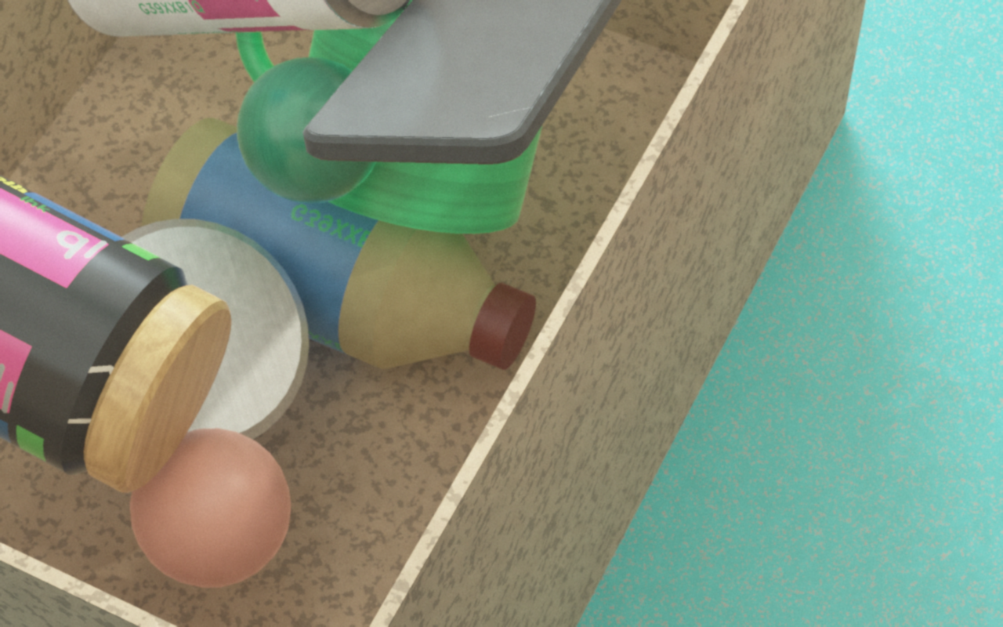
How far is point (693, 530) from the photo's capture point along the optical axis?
77.8 cm

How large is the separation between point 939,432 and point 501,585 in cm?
24.7

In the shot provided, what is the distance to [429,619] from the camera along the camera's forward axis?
1.823 ft

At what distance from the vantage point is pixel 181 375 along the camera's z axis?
0.66m

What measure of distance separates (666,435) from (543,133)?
160 mm

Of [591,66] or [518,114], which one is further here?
[591,66]

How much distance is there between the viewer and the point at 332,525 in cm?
77.8

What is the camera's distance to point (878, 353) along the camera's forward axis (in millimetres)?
818

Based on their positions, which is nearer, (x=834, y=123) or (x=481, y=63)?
(x=481, y=63)

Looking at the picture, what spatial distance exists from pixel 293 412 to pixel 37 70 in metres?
0.18

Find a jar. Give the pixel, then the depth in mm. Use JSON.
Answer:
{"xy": [98, 344], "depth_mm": 637}

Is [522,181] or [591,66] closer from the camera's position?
[522,181]

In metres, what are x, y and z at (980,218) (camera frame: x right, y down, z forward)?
(0.194, -0.038, 0.852)

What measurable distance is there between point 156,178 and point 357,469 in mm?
133

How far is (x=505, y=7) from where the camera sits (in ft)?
2.23

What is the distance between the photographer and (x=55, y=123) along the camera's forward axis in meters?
0.88

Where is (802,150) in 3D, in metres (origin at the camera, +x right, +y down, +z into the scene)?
(0.117, -0.064, 0.819)

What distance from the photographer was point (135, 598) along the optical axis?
0.76m

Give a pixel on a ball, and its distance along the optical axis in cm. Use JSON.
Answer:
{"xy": [212, 509], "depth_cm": 68.6}
